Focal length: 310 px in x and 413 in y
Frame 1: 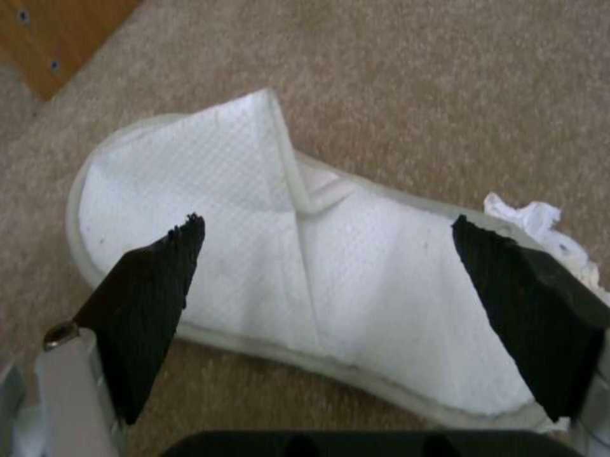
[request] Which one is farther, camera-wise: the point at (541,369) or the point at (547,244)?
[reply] point at (547,244)
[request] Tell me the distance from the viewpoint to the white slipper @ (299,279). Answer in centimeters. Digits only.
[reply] 16.3
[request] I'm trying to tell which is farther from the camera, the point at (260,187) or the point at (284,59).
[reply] point at (284,59)
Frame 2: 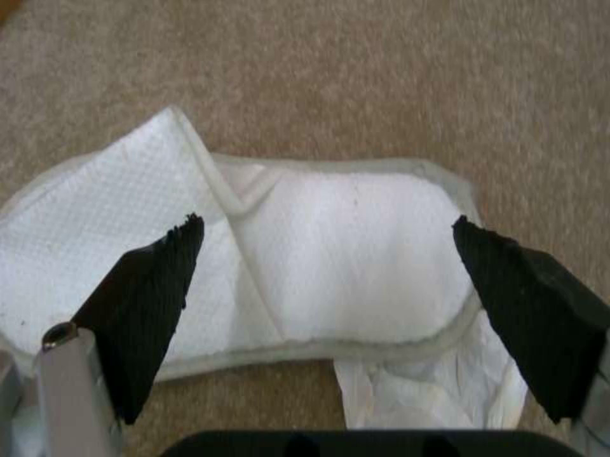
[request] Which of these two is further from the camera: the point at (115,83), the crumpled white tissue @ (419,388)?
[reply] point at (115,83)
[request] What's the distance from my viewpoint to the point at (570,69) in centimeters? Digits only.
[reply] 24.0
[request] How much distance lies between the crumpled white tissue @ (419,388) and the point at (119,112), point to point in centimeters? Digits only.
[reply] 25.2
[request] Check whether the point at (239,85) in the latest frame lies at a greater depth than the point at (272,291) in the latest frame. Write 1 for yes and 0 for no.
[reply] 1
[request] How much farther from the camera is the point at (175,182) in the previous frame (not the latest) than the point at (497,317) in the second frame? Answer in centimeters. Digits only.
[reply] 7.2
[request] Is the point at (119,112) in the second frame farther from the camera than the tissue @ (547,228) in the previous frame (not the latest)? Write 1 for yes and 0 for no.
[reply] 1
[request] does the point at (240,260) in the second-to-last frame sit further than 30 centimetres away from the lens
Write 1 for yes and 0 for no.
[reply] 0
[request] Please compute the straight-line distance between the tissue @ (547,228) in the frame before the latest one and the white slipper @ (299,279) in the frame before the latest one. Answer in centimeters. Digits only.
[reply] 15.1
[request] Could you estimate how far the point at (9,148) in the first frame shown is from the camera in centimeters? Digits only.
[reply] 23.5
